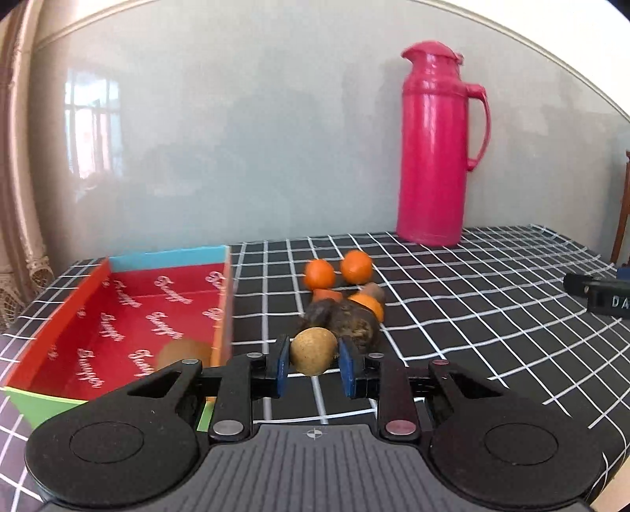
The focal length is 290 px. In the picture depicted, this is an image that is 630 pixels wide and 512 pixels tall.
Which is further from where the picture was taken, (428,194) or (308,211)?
(308,211)

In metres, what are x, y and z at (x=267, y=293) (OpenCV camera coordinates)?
(-0.057, 0.027, 0.358)

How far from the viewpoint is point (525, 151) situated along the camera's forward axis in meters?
0.582

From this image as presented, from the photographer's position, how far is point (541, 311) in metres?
0.293

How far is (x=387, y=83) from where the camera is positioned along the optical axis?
483 mm

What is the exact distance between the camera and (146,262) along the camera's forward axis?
0.325 m

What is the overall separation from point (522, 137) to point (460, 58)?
0.337 m

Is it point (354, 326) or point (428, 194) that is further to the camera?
point (428, 194)

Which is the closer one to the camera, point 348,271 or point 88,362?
point 88,362

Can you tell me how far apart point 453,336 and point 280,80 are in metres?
0.499

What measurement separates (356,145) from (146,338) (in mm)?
481

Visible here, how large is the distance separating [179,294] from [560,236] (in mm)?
827

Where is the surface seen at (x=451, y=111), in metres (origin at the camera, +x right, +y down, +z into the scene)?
(0.234, -0.275, 0.411)

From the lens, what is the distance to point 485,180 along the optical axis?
597 millimetres

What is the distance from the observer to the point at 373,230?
23.63 inches

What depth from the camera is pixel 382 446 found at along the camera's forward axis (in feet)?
0.177

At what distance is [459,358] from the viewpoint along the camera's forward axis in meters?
0.238
